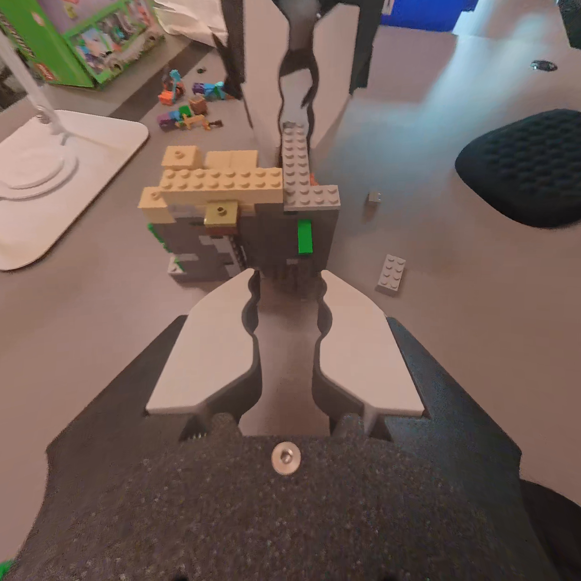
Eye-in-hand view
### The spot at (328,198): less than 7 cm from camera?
No

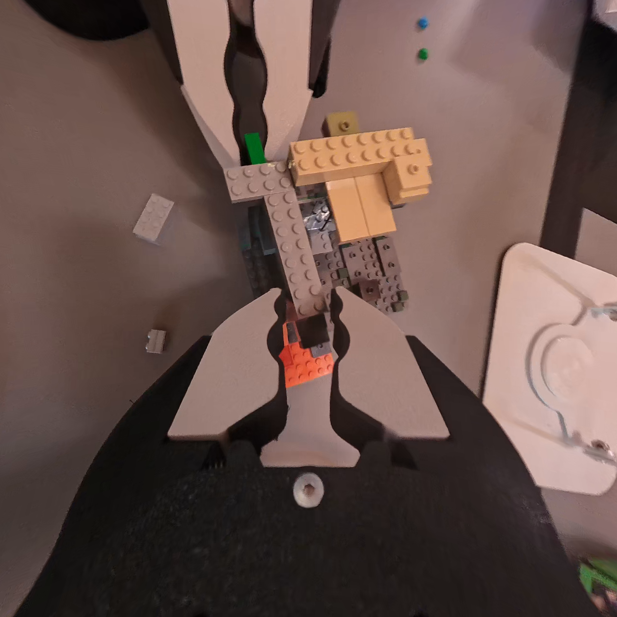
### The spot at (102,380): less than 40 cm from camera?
Yes

